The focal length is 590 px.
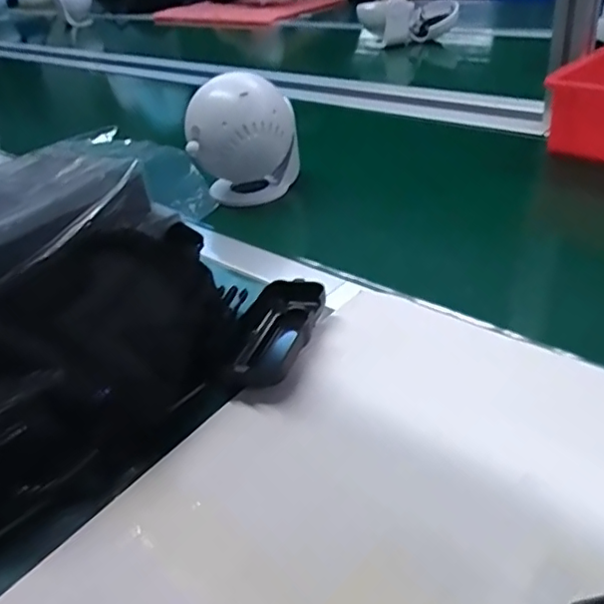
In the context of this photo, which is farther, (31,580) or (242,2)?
(242,2)

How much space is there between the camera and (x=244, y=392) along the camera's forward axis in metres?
0.407

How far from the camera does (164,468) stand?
1.182 ft

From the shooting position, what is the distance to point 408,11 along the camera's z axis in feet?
3.821

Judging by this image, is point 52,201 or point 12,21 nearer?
point 52,201

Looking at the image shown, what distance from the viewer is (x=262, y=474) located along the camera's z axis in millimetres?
355

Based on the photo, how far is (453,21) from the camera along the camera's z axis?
1196mm

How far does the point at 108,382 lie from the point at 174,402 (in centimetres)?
4.4

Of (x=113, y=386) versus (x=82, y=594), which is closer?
(x=82, y=594)

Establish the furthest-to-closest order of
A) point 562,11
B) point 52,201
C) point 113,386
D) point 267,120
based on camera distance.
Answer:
point 562,11, point 267,120, point 52,201, point 113,386

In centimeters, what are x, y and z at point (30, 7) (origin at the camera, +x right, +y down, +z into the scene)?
(-102.3, -110.9, 223.5)

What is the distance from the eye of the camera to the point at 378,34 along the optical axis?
1177mm

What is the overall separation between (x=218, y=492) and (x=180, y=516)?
0.082 ft

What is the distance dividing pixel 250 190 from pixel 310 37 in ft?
3.789

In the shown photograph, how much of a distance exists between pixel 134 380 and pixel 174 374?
2.7 cm

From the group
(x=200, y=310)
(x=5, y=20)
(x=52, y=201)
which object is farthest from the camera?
(x=5, y=20)

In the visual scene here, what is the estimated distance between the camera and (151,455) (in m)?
0.365

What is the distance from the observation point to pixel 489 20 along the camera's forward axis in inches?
48.29

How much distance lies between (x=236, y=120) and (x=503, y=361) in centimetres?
36.6

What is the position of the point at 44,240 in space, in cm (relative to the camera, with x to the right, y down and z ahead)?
(-19.5, -4.6, 44.9)

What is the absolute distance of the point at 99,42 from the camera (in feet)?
6.265

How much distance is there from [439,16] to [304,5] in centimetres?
58.8

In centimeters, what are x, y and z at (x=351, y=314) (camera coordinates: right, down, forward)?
(3.8, 1.0, 46.3)
